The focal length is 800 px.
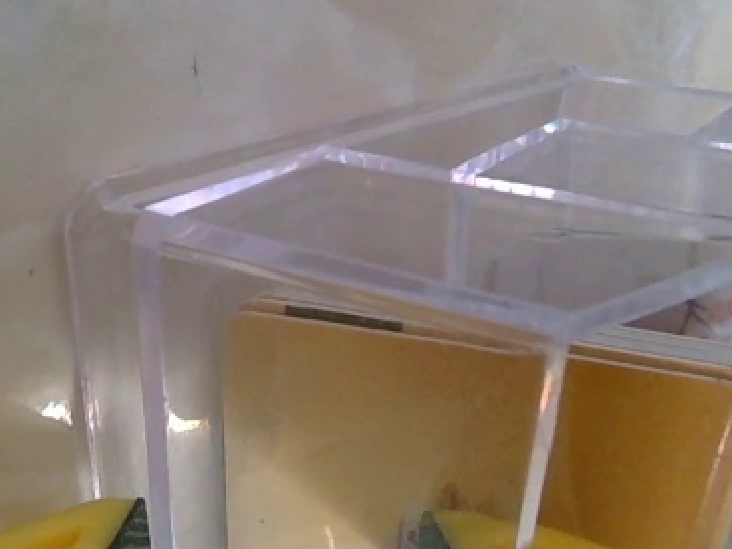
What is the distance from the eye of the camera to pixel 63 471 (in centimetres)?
8.9

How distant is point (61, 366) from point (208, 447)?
2.4cm

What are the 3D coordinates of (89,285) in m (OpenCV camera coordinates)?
(-0.030, 0.001, 0.083)

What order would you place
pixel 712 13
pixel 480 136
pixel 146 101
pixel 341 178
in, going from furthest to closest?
1. pixel 712 13
2. pixel 480 136
3. pixel 341 178
4. pixel 146 101

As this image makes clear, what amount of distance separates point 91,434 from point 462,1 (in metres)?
0.076

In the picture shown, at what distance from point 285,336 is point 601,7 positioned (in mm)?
90

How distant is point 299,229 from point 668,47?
0.335ft

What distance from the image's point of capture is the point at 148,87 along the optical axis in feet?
0.262

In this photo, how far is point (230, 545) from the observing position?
0.339 ft

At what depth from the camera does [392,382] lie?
0.086 metres

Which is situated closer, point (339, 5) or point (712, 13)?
point (339, 5)

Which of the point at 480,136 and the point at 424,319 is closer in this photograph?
the point at 424,319

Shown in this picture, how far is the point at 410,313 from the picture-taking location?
85mm

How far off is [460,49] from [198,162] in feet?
0.155

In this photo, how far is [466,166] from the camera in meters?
0.123

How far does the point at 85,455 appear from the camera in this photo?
0.298 feet

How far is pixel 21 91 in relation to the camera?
0.230 feet

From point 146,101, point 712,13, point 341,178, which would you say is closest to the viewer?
point 146,101

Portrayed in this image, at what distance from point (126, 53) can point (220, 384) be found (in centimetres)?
4.0

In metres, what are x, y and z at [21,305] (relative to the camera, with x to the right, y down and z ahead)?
(-0.035, 0.003, 0.078)

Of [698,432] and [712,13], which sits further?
[712,13]

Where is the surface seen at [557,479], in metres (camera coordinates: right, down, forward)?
(0.020, 0.022, 0.088)

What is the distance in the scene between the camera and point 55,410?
0.085 m
